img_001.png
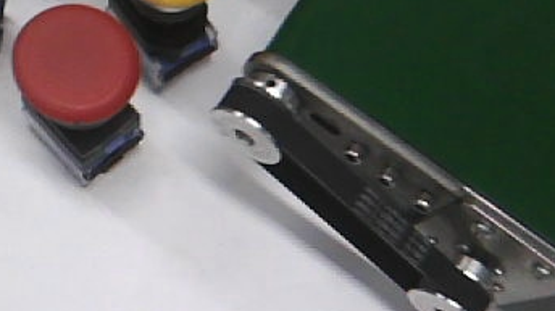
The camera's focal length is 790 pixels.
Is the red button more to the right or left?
left

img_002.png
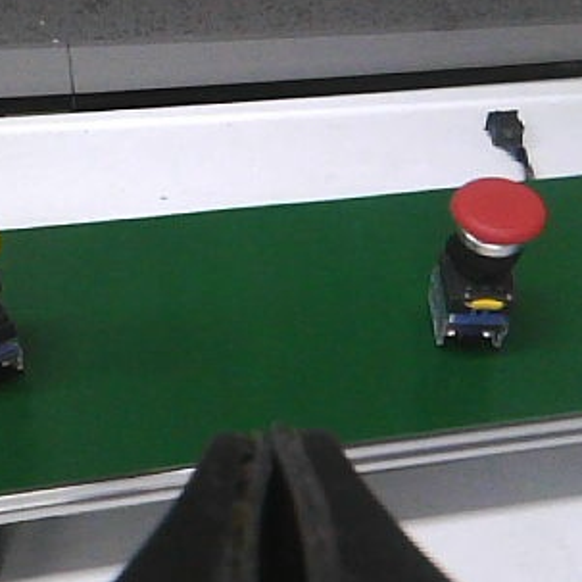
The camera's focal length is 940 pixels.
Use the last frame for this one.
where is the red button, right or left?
right

